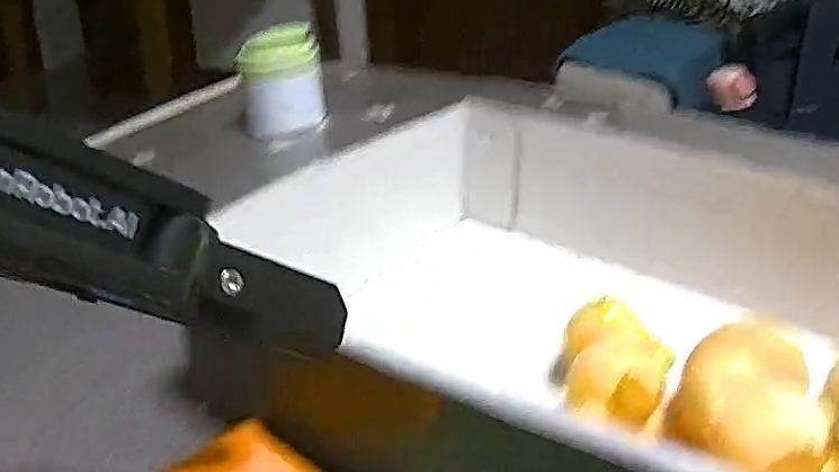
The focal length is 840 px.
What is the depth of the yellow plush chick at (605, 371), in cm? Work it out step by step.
True size ≈ 3.4 cm
Endpoints: (569, 362), (664, 388)
Apparent size = sqrt((664 - 569)^2 + (388 - 362)^2) = 98 px
Depth = focal length * true size / apparent size = 840 * 3.4 / 98 = 29.1 cm
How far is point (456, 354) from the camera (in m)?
0.349
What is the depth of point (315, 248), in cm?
35.8
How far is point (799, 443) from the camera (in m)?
0.220
